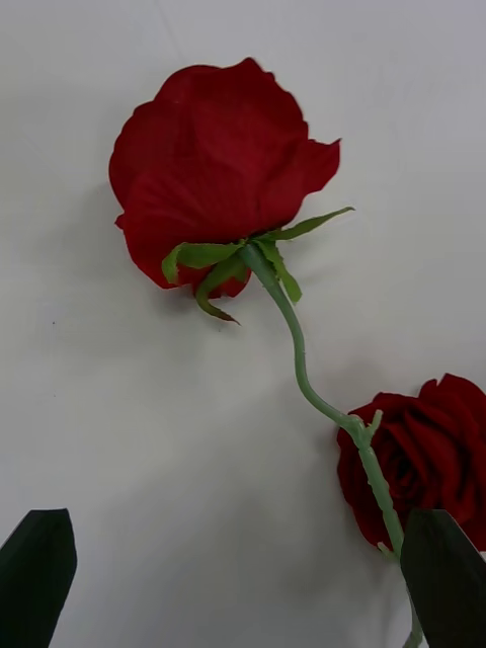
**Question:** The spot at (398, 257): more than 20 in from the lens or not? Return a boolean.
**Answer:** False

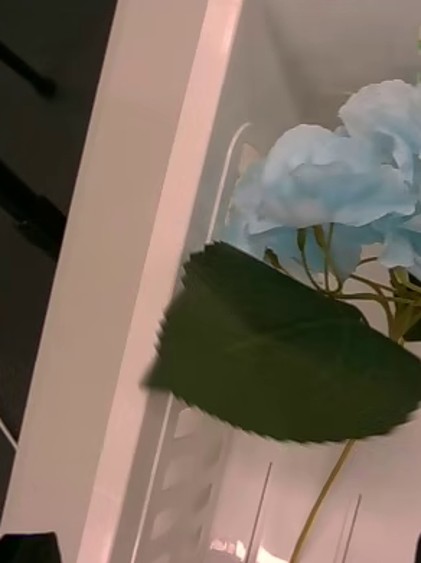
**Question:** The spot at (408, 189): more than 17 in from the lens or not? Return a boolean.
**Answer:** False

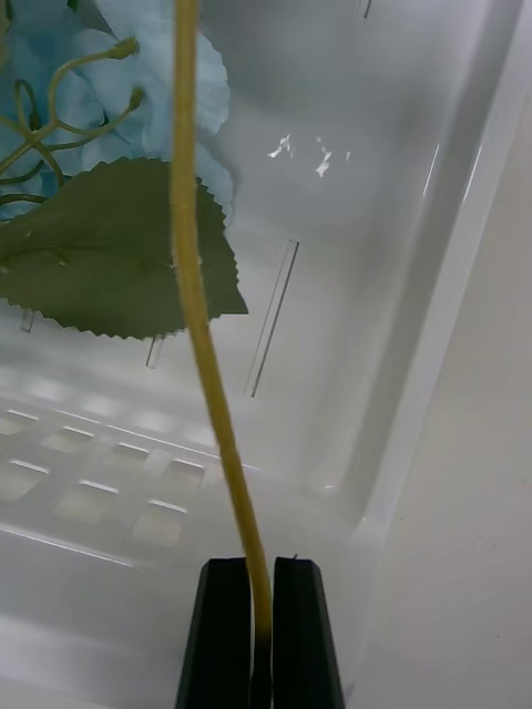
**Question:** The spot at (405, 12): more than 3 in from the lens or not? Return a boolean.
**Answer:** True

